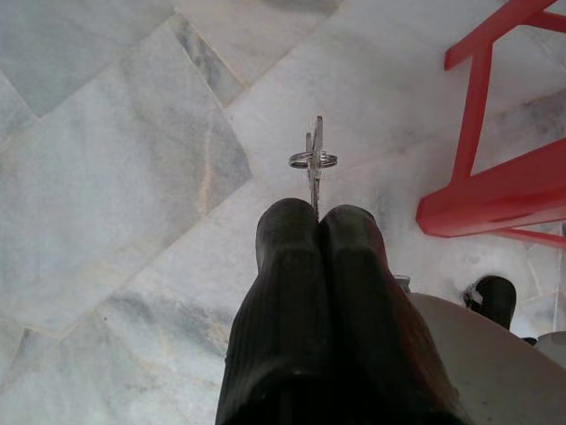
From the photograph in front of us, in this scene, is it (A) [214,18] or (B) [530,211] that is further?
(A) [214,18]

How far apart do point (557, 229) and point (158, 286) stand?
0.67 meters

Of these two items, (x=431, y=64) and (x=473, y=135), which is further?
(x=431, y=64)

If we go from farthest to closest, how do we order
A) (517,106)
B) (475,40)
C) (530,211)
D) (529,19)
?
(517,106) → (475,40) → (529,19) → (530,211)

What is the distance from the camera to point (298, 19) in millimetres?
658

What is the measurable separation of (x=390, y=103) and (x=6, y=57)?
0.69 meters

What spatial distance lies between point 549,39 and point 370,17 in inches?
12.06

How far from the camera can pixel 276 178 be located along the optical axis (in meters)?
0.64

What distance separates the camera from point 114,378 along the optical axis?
63.4 cm

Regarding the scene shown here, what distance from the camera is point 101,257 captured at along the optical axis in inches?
25.49

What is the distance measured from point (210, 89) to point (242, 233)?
258mm

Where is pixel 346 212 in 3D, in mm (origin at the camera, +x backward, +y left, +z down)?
(-89, -15, 0)

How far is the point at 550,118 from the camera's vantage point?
620mm

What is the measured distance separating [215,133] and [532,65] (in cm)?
55.4

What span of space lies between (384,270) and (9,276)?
2.534 ft

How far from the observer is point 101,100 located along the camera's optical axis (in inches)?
26.30

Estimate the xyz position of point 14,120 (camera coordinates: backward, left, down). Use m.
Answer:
(-0.675, 0.481, -0.164)

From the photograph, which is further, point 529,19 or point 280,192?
point 280,192

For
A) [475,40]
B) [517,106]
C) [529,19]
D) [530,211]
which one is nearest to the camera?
[530,211]

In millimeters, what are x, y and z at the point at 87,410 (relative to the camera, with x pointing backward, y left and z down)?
(-634, 330, 333)

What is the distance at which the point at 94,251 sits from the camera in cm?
64.9

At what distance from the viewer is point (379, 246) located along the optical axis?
79mm

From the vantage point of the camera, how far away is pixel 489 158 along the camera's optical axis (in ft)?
2.04
